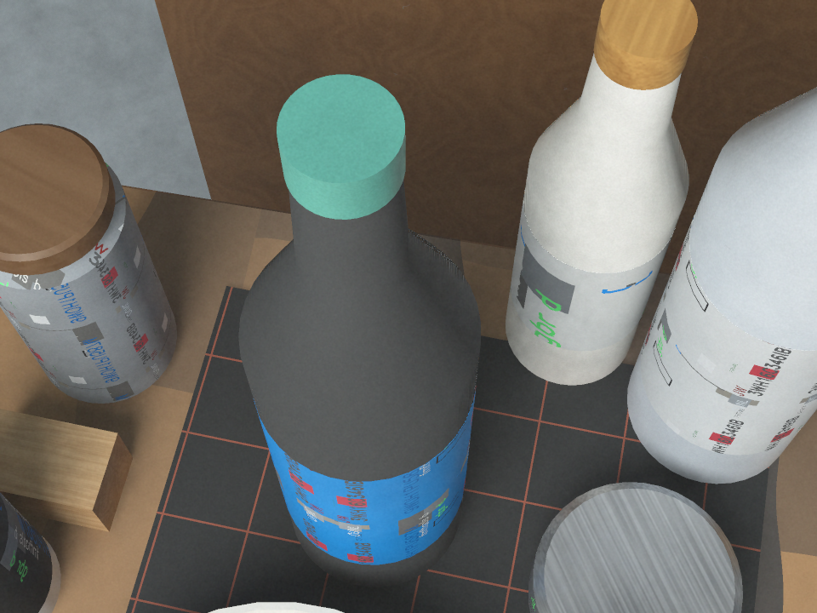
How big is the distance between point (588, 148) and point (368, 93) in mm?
159

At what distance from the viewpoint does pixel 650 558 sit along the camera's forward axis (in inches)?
20.77

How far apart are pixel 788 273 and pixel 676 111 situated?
0.662 metres

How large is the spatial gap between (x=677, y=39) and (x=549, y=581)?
0.232m

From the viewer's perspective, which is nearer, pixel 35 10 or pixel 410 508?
pixel 410 508

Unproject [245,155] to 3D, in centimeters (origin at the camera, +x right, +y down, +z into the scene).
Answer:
(-15.5, -14.4, 123.5)

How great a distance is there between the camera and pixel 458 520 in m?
0.555

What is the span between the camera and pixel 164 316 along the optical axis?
575 mm

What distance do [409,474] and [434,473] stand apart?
0.018 meters

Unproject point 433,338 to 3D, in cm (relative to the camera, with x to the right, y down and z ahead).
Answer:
(0.7, 0.9, 37.7)

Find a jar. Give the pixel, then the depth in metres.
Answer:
(78, 268), 0.484 metres

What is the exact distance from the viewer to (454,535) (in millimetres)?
562

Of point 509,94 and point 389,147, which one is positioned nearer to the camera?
point 389,147

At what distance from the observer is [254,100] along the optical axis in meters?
1.146

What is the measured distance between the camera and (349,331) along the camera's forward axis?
1.179ft

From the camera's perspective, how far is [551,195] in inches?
18.58

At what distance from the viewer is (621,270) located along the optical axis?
49.3cm

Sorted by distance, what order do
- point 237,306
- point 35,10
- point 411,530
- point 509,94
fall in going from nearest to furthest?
1. point 411,530
2. point 237,306
3. point 509,94
4. point 35,10
